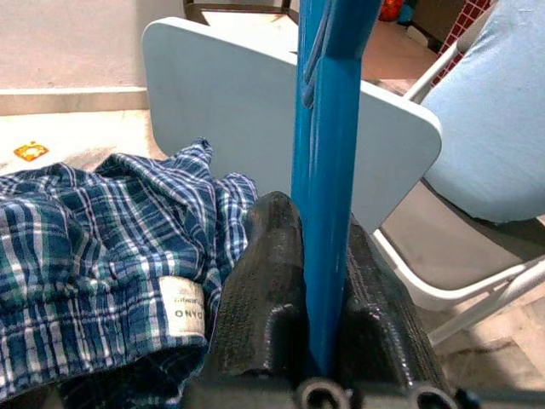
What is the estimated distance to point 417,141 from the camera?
37.3 centimetres

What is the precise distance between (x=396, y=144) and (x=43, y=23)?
1.15m

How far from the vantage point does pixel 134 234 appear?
19.4cm

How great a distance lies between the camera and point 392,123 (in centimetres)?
37.4

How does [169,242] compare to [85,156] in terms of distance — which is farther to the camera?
[85,156]

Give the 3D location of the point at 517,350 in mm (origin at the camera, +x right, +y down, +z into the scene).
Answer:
(640, 393, 908)

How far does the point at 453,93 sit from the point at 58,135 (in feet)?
3.78

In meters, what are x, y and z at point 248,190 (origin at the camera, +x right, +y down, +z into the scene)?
(-0.017, -0.007, 0.253)

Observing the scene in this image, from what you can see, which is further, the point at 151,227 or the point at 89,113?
the point at 89,113

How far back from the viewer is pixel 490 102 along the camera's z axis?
58.3 cm

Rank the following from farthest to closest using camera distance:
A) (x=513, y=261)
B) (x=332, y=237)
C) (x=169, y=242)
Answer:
1. (x=513, y=261)
2. (x=169, y=242)
3. (x=332, y=237)

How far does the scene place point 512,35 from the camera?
577 mm

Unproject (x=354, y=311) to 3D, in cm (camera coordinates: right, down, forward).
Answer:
(1.4, 1.8, 5.8)

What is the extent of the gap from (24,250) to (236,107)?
1.062 ft

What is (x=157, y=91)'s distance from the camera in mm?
467

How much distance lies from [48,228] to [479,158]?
0.63m

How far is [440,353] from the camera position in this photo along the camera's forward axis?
34.29 inches

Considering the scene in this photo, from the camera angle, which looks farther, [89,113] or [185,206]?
[89,113]

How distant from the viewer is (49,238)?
14.8cm

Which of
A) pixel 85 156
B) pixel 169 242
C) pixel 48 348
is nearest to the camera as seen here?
pixel 48 348

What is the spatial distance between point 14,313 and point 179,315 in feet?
0.20

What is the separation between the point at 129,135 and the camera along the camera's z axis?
1.20 meters

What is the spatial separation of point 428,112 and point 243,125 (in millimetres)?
214
